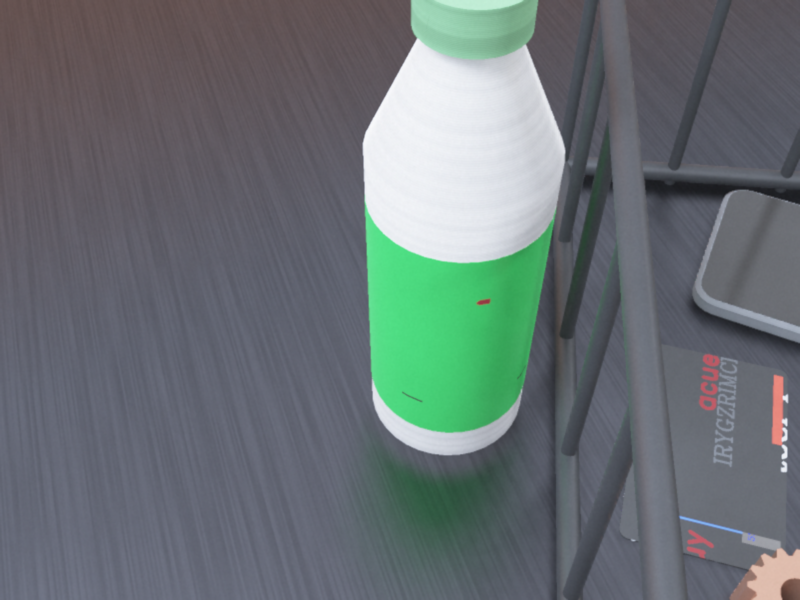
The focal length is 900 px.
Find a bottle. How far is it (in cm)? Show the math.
Location: (459, 224)
Edges: (366, 227), (552, 227)
Span in the image = 552 - 366 = 186 px
Real span ≈ 5.3 cm
Distance from the camera = focal length × real span / span in the image = 900 × 5.3 / 186 = 25.6 cm
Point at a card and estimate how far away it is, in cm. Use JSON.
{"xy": [724, 457], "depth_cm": 32.1}
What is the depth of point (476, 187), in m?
0.228
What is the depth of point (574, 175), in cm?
35.0
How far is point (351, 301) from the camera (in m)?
0.369
